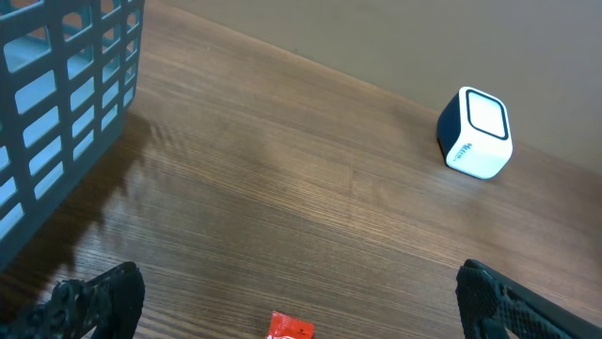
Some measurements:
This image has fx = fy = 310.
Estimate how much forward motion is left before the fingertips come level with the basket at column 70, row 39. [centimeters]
10.1 centimeters or so.
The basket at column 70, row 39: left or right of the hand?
Left.
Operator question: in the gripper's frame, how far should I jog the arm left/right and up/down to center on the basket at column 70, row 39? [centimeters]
Shift 12.1 centimeters left and 6.4 centimeters up.
